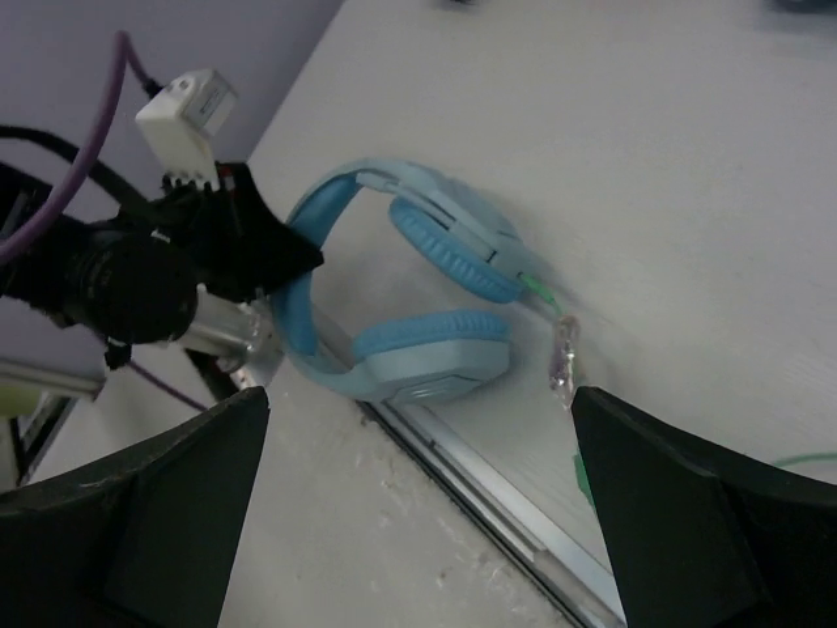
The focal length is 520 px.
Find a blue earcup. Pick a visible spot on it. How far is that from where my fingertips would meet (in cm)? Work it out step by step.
Where the fingertips would meet: pixel (418, 398), depth ≈ 14.9 cm
Blue earcup: pixel (423, 232), depth ≈ 34.9 cm
Ahead = object depth - fingertip depth = 34.9 - 14.9 = 20.0 cm
Right of the fingertips ≈ 0.1 cm
Down from the fingertips ≈ -8.1 cm
Distance = √(ahead² + right² + down²) = √(20.0² + 0.1² + (-8.1)²) = 21.6 cm
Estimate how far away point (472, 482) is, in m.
0.384
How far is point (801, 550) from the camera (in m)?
0.061
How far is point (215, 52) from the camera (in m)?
0.723
